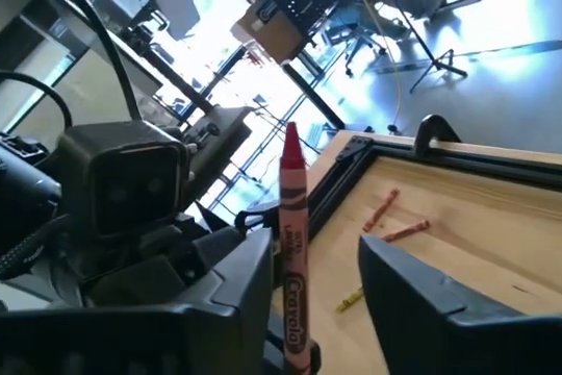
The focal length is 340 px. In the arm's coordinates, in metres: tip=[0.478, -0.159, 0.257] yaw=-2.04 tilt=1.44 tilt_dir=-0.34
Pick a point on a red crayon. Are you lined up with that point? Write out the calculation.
Red crayon: pixel (294, 217)
Spot straight below the gripper: (324, 245)
Offset right in the image ≈ 0.003 m
Offset up in the image ≈ -0.005 m (measured in the arm's xy plane; from this camera angle, the point appears above the landing spot)
Image right, in the arm's axes = (cos(yaw), sin(yaw)) = (cos(-2.04), sin(-2.04)) = (-0.452, -0.892)
Image up, in the arm's axes = (-sin(yaw), cos(yaw)) = (0.892, -0.452)
Move = offset right × image right + offset up × image up = 0.003 × (-0.452, -0.892) + (-0.005) × (0.892, -0.452) = (-0.006, 0.000) m
Goal = tip + move = (0.478, -0.159) + (-0.006, 0.000) = (0.472, -0.159) m
Length of the move = √((-0.006)² + 0.000²) = 0.006 m
Lined up (within 0.02 m)? 0.006 < 0.02, so yes
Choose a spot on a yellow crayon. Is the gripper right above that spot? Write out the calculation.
Yellow crayon: pixel (342, 307)
Spot straight below the gripper: (324, 245)
Offset right in the image ≈ -0.153 m (measured in the arm's xy plane; from this camera angle, the point appears right of the landing spot)
Offset up in the image ≈ 0.209 m (measured in the arm's xy plane; from this camera angle, the point appears below the landing spot)
Image right, in the arm's axes = (cos(yaw), sin(yaw)) = (cos(-2.04), sin(-2.04)) = (-0.452, -0.892)
Image up, in the arm's axes = (-sin(yaw), cos(yaw)) = (0.892, -0.452)
Move = offset right × image right + offset up × image up = -0.153 × (-0.452, -0.892) + 0.209 × (0.892, -0.452) = (0.256, 0.042) m
Goal = tip + move = (0.478, -0.159) + (0.256, 0.042) = (0.734, -0.117) m
Length of the move = √(0.256² + 0.042²) = 0.259 m
Lined up (within 0.02 m)? 0.259 ≥ 0.02, so no
